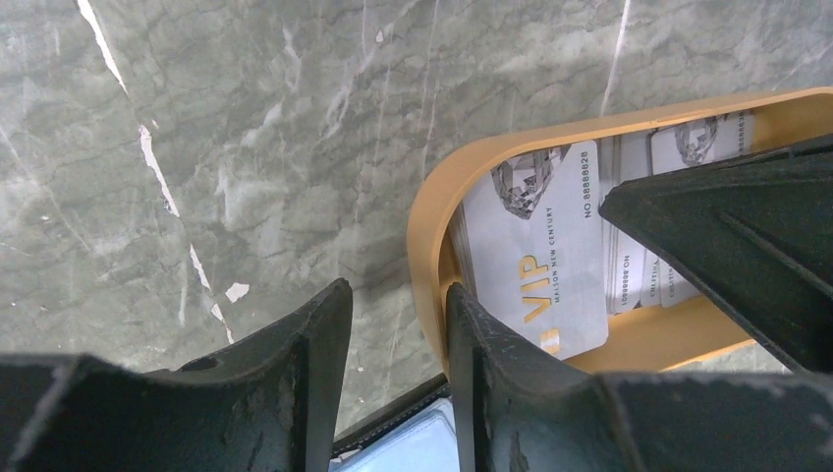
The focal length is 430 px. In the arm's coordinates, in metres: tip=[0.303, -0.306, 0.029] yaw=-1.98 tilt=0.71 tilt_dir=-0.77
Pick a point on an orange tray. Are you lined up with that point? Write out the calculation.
Orange tray: pixel (660, 338)
Where the gripper would land, going straight down: (383, 269)
Offset right in the picture ≈ 0.120 m
Offset up in the picture ≈ -0.033 m
Picture right, in the arm's axes = (cos(yaw), sin(yaw)) = (cos(-1.98), sin(-1.98)) = (-0.398, -0.917)
Picture up, in the arm's axes = (-sin(yaw), cos(yaw)) = (0.917, -0.398)
Move = offset right · picture right + offset up · picture up = 0.120 · (-0.398, -0.917) + (-0.033) · (0.917, -0.398) = (-0.078, -0.097) m
Target = tip + move = (0.303, -0.306) + (-0.078, -0.097) = (0.225, -0.403) m
Distance to move = √((-0.078)² + (-0.097)²) = 0.124 m
Lined up (within 0.02 m)? 0.124 ≥ 0.02, so no
